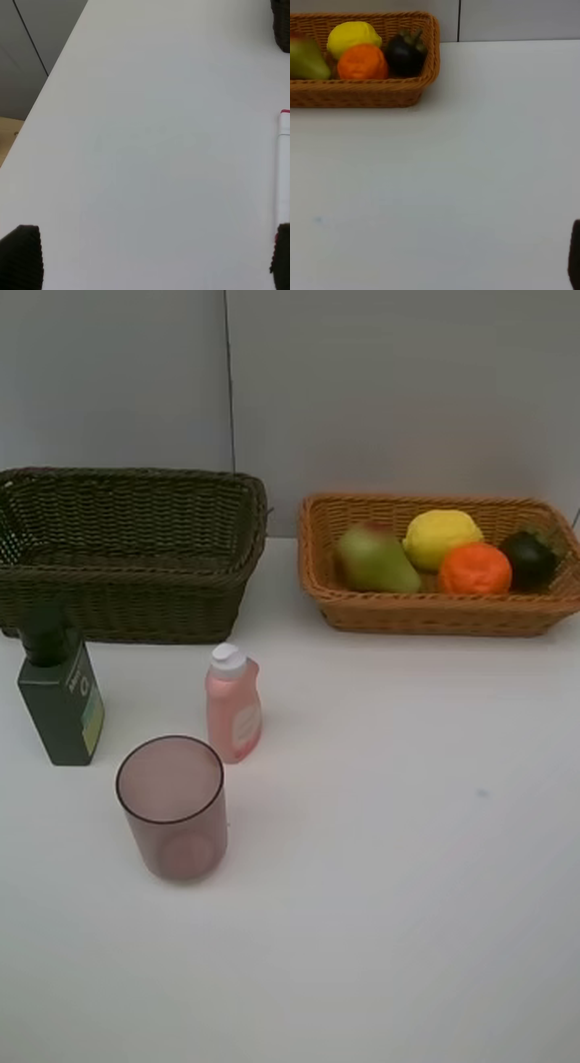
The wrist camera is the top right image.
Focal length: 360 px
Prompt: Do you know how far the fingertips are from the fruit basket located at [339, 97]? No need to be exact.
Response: 44 cm

